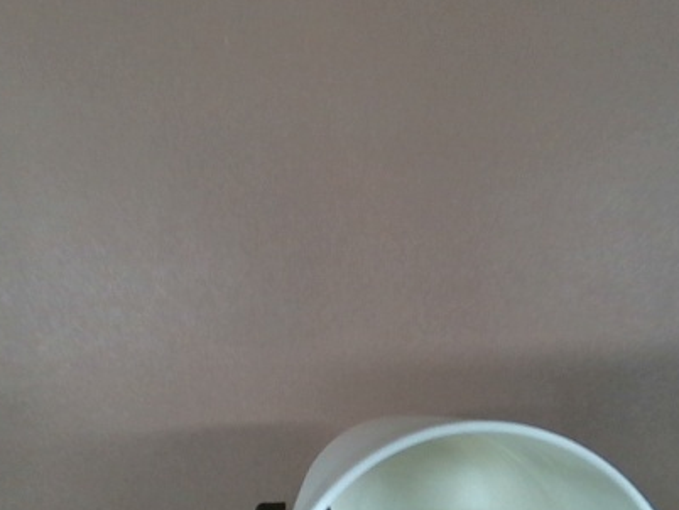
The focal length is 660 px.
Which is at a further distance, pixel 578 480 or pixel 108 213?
pixel 108 213

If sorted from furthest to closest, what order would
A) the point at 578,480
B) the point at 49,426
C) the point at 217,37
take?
the point at 217,37 > the point at 49,426 > the point at 578,480

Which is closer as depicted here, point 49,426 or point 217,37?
point 49,426

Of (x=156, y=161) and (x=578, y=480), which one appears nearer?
(x=578, y=480)

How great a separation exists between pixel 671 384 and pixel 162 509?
0.655ft

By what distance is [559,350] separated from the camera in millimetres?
249

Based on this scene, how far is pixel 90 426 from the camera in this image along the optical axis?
0.789ft

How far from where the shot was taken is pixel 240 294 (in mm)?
248

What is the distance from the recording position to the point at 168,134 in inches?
10.08

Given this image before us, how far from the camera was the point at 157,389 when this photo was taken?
243 millimetres

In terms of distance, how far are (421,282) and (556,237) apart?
0.055 meters

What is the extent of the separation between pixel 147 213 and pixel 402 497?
0.464 ft

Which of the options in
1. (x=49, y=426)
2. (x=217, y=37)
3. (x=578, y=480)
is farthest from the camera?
(x=217, y=37)

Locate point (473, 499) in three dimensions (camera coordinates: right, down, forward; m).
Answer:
(0.039, 0.072, 0.186)

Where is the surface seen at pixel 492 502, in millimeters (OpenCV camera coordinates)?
(44, 71, 183)

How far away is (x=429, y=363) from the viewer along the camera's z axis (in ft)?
0.809

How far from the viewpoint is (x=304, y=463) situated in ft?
0.789

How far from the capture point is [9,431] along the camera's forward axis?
240 millimetres

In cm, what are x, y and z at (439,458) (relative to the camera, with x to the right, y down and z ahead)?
(3.0, 6.1, 19.3)

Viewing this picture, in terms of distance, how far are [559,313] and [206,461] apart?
14.6 centimetres

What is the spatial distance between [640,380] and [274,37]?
0.193m

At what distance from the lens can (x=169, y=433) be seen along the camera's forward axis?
24.1 centimetres

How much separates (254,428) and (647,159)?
0.603 ft
